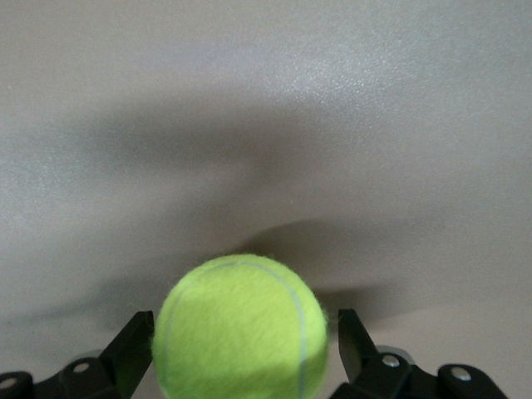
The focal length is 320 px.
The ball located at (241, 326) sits 2.1 in from the gripper's fingertips.
